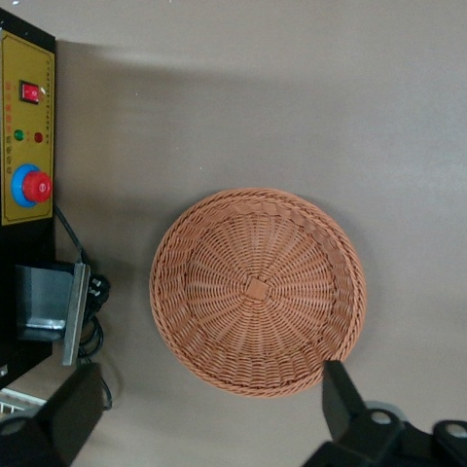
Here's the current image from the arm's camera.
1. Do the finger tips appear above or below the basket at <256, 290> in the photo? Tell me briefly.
The finger tips appear below the basket at <256, 290> in the photo.
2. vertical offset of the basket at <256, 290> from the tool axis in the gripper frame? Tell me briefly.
Move the gripper 0.085 m down.
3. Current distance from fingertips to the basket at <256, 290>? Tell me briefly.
0.383 m.
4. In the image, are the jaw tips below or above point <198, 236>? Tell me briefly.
The jaw tips appear below point <198, 236> in the image.
